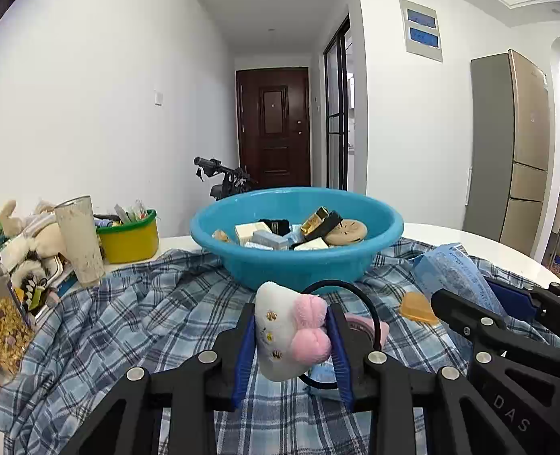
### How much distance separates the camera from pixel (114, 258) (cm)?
Roughly 45.3 cm

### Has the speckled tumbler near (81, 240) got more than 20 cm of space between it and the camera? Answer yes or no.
Yes

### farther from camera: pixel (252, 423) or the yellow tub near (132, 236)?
The yellow tub near (132, 236)

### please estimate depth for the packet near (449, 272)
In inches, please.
Roughly 4.8 in

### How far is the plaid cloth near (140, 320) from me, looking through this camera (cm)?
Roughly 27.8 cm

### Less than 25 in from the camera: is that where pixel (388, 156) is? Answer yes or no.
No

